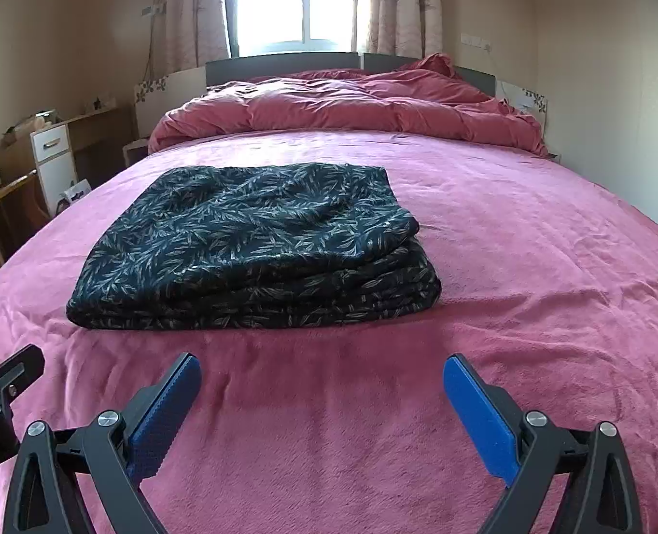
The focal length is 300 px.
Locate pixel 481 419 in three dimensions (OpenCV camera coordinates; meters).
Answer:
(0.048, 0.047, 0.075)

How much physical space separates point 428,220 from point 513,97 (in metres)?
2.152

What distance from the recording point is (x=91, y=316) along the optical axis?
0.601ft

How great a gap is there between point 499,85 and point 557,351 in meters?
2.258

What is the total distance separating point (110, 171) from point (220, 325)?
2150mm

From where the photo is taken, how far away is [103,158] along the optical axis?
151.2cm

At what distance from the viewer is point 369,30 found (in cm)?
143.2

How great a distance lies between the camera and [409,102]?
102.6 centimetres

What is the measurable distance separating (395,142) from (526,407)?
793mm

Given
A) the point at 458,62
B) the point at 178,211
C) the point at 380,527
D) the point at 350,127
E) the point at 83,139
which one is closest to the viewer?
the point at 380,527

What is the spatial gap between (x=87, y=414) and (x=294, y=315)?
17.2 cm

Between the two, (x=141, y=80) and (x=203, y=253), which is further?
(x=141, y=80)

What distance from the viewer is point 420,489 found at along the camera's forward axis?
0.113m

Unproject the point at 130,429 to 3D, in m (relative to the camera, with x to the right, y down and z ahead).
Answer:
(-0.054, 0.044, 0.058)

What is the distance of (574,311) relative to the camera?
0.212 m

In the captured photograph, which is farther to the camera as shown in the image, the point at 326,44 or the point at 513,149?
the point at 326,44

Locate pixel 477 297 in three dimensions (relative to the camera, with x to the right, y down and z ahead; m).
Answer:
(0.124, 0.025, 0.226)

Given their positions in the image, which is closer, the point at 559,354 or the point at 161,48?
the point at 559,354

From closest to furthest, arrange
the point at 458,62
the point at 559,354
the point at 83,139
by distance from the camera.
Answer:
the point at 559,354 < the point at 83,139 < the point at 458,62

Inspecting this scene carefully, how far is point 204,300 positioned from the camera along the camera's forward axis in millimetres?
190

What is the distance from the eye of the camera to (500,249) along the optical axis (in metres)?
0.296

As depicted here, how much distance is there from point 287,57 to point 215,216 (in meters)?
1.767

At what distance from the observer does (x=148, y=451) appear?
0.059 metres
